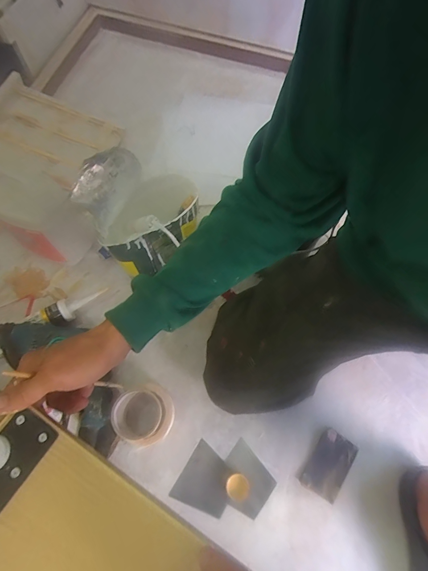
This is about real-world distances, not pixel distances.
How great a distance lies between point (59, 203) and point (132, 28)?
2.614 feet

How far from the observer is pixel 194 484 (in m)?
0.586

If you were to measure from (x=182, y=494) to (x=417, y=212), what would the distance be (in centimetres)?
58.9

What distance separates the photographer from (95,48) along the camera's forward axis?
1.067m

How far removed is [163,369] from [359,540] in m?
0.471

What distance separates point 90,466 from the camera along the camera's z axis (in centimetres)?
27.9

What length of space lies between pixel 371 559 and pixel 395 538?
0.193 ft

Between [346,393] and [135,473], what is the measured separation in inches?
17.56

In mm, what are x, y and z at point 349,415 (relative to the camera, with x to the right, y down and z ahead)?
(277, 265, 648)

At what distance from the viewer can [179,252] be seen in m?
0.354

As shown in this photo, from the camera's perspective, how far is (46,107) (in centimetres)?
86.5

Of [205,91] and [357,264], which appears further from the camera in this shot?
[205,91]

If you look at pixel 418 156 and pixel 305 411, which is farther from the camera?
pixel 305 411

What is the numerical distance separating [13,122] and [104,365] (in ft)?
2.704

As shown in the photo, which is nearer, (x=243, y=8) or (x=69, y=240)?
(x=69, y=240)

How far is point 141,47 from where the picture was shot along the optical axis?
1.018 m

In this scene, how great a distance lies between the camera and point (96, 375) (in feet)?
1.010

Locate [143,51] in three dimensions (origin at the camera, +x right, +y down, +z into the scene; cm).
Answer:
(-22.6, -75.2, 101.8)

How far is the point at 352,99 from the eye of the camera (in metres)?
0.226

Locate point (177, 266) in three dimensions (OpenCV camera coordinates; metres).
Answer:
(-0.039, -0.020, 0.342)

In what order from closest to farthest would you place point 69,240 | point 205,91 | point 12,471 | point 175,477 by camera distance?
point 12,471
point 175,477
point 69,240
point 205,91

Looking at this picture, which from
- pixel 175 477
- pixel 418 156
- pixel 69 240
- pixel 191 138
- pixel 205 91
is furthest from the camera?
pixel 205 91

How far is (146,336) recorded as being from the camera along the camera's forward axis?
34.4 cm
